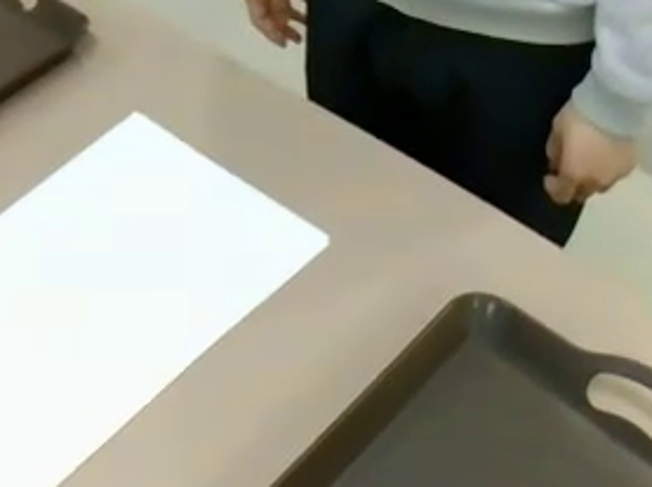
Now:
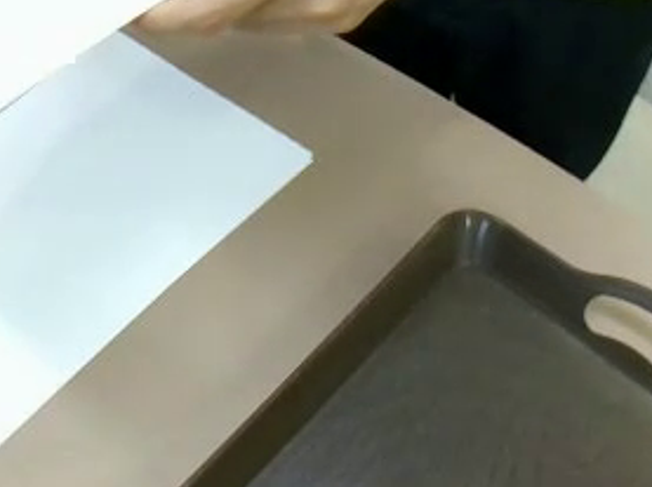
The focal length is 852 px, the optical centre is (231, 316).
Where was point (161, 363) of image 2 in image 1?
[182, 437]
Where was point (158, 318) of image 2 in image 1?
[180, 394]
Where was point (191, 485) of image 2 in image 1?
out of view
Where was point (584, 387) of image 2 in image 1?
[586, 460]
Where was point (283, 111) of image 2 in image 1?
[300, 197]
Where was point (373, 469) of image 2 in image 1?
out of view
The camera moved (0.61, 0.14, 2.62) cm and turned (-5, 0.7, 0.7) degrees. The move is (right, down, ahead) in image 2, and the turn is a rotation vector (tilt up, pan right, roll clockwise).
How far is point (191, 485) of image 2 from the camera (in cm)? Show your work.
In image 1: out of view, so can't triangulate
Estimated depth ≈ 43.8 cm
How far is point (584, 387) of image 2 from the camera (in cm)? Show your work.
In image 1: (586, 460)
Lens distortion: too large to triangulate
Estimated depth ≈ 46.9 cm
